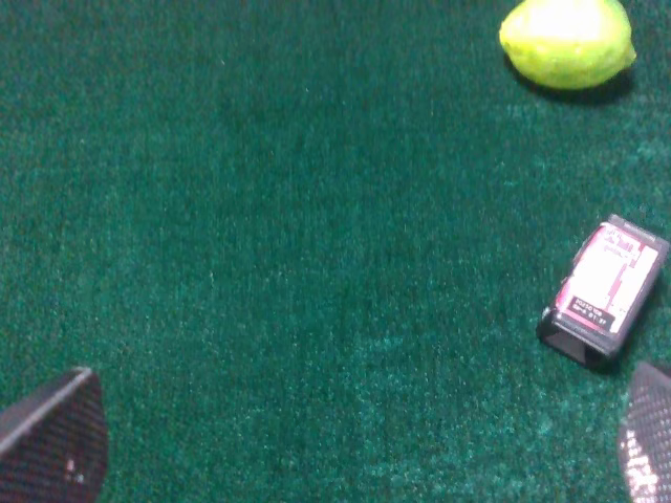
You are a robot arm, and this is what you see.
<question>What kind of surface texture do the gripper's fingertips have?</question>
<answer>They have a ridged, bumpy texture.</answer>
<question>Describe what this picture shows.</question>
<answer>A yellow-green lemon and a small dark box with a pink and white label lie on a green, carpet-like surface, with gripper fingertips at the lower corners.</answer>
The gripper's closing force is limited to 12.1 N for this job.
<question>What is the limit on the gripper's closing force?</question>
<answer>The closing force is limited to 12.1 N.</answer>
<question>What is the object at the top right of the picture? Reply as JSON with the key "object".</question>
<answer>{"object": "lemon"}</answer>
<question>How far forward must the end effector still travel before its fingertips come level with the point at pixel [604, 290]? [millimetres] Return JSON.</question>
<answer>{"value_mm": 221}</answer>
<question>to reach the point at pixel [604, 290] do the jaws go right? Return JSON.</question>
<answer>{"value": true}</answer>
